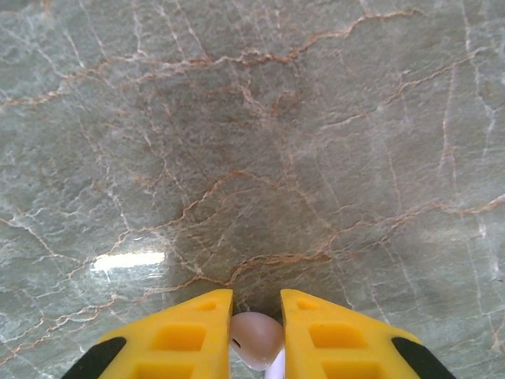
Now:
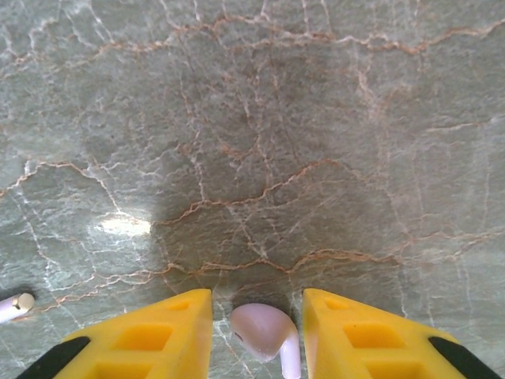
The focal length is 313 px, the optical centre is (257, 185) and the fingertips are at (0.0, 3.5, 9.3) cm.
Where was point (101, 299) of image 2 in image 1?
[55, 342]
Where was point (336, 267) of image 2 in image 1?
[271, 272]
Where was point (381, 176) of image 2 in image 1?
[289, 178]
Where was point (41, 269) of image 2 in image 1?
out of view
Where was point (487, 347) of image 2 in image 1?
[440, 324]
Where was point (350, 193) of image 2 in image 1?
[265, 199]
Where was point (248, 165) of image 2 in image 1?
[162, 189]
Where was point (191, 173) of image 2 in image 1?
[111, 206]
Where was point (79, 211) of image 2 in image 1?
[14, 260]
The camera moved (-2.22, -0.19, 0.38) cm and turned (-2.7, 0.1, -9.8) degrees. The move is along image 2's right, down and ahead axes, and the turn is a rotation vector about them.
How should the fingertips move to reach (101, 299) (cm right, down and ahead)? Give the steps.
Same point in image 1: (55, 342)
Lens distortion: small
Without the rotation = (55, 342) rotated by (2.7, -0.1, 9.8) degrees = (36, 289)
Disparity in x = 36 − 101 = -65 px
Pixels from centre = 36 − 257 = -221 px
Depth = (focal length × move right − pixels from centre × move ahead) ÷ disparity = (313 × (-2.22) − (-221) × 0.38) ÷ (-65) = (-694.86 − (-83.98)) ÷ (-65) = -610.88 ÷ (-65) = 9.4 cm
Right of the camera = (x − centre x) × depth ÷ focal length = (101 − 257) × 9.4 ÷ 313 = -4.7 cm
Down from the camera = (y − centre y) × depth ÷ focal length = (299 − 185) × 9.4 ÷ 313 = 3.4 cm
From the fingertips = (right, down, depth) − fingertips = (-4.7, 3.4, 9.4) − (0.0, 3.5, 9.3) = (-4.7, -0.1, 0.1) cm
If I closed now, would that point be between the fingertips? maybe
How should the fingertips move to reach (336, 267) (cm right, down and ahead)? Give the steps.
Same point in image 1: (271, 272)
Lens distortion: small
Without the rotation = (271, 272) rotated by (2.7, -0.1, 9.8) degrees = (257, 257)
Disparity in x = 257 − 336 = -79 px
Pixels from centre = 257 − 257 = 0 px
Depth = (focal length × move right − pixels from centre × move ahead) ÷ disparity = (313 × (-2.22) − 0 × 0.38) ÷ (-79) = (-694.86 − 0) ÷ (-79) = -694.86 ÷ (-79) = 8.8 cm
Right of the camera = (x − centre x) × depth ÷ focal length = (336 − 257) × 8.8 ÷ 313 = 2.2 cm
Down from the camera = (y − centre y) × depth ÷ focal length = (267 − 185) × 8.8 ÷ 313 = 2.3 cm
From the fingertips = (right, down, depth) − fingertips = (2.2, 2.3, 8.8) − (0.0, 3.5, 9.3) = (2.2, -1.2, -0.5) cm
If I closed now, would that point be between the fingertips? maybe
